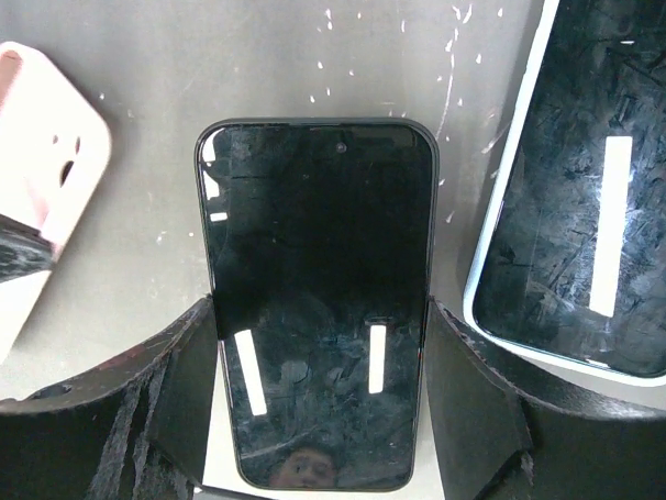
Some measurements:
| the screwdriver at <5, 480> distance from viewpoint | Screwdriver not visible. |
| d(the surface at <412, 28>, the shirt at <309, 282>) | Not in view. |
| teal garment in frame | No. |
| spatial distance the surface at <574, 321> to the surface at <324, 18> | 14.2 centimeters. |
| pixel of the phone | <317, 295> |
